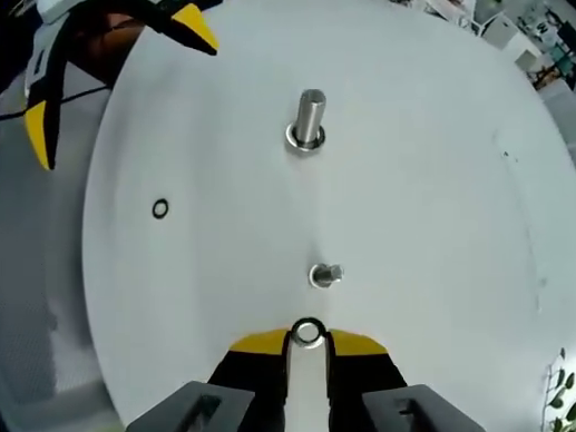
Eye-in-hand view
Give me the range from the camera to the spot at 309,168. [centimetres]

21.1

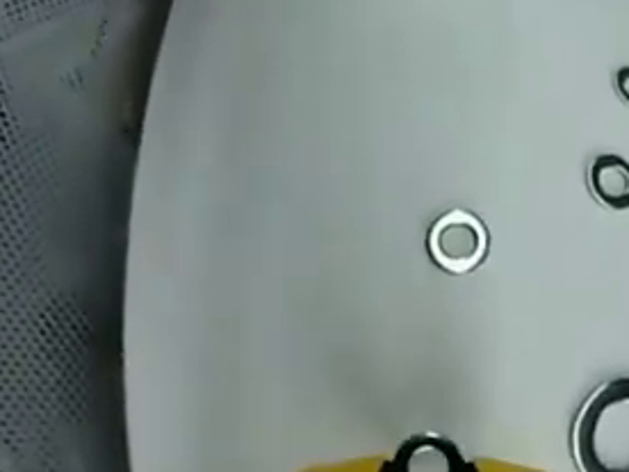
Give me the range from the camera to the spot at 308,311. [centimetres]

14.1

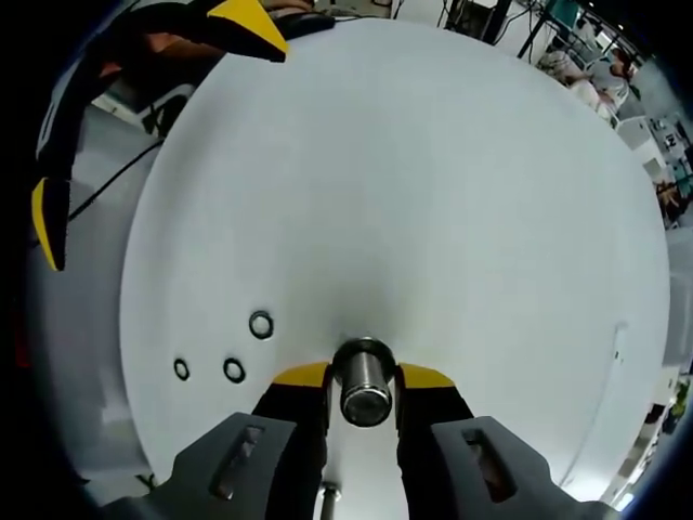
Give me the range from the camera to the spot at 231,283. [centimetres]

14.2

